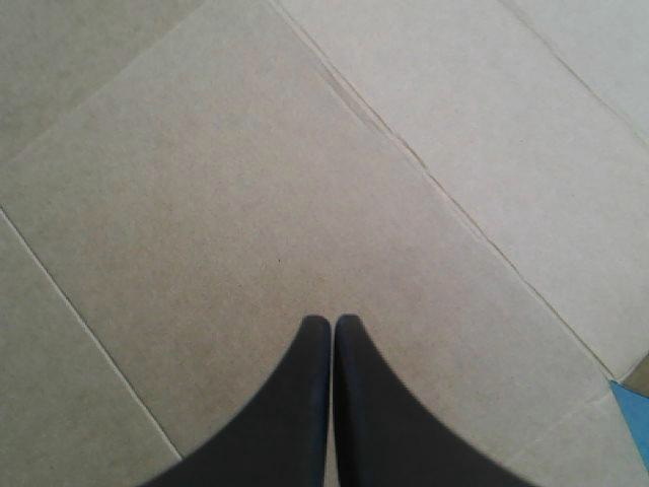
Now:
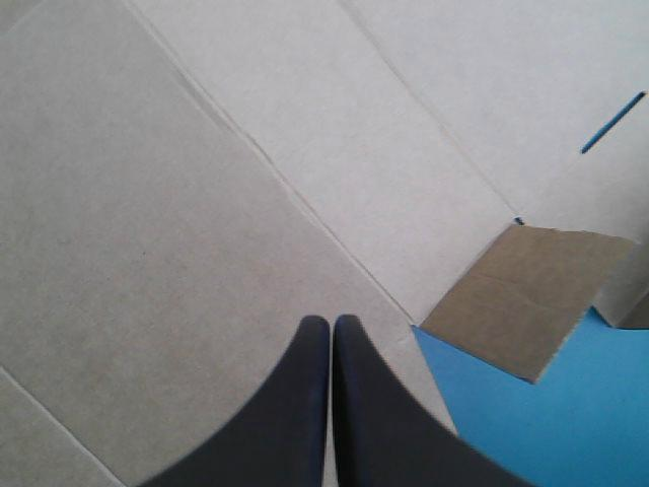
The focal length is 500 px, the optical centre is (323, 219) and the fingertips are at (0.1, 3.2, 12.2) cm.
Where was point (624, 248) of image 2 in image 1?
out of view
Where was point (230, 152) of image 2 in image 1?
[378, 154]
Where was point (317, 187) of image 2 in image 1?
[480, 196]
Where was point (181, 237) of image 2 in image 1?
[319, 246]
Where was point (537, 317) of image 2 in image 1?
out of view
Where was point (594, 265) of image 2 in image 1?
out of view
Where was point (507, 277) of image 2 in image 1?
out of view
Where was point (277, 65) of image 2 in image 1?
[431, 64]
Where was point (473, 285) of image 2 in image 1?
out of view
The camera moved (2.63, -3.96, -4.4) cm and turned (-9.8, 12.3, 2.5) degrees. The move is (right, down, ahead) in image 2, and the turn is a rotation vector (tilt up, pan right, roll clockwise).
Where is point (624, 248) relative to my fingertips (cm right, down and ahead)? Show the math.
Match in image 1: out of view, so can't triangulate
Depth by eye ≈ 25.1 cm
Right of the camera ≈ 14.9 cm
Down from the camera ≈ 1.4 cm
Offset = (right, down, depth) − fingertips = (14.9, 1.4, 25.1) − (0.1, 3.2, 12.2) = (14.8, -1.8, 12.9) cm
Would closing now pinch that exact spot? no
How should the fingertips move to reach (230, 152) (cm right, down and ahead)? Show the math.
Match in image 1: (378, 154)
Lens distortion: small
Corrected for the turn = (378, 154) rotated by (9.8, -12.3, -2.5) degrees = (265, 64)
Shift in y = 64 − 152 = -88 px
Pixels from centre = 64 − 219 = -155 px
Depth = (focal length × move down − pixels from centre × move ahead) ÷ shift = (500 × (-3.96) − (-155) × (-4.4)) ÷ (-88) = (-1980 − 682) ÷ (-88) = -2662 ÷ (-88) = 30.2 cm
Right of the camera = (x − centre x) × depth ÷ focal length = (230 − 323) × 30.2 ÷ 500 = -5.6 cm
Down from the camera = (y − centre y) × depth ÷ focal length = (152 − 219) × 30.2 ÷ 500 = -4.0 cm
Offset = (right, down, depth) − fingertips = (-5.6, -4.0, 30.2) − (0.1, 3.2, 12.2) = (-5.7, -7.2, 18.0) cm
Would closing now pinch that exact spot? no
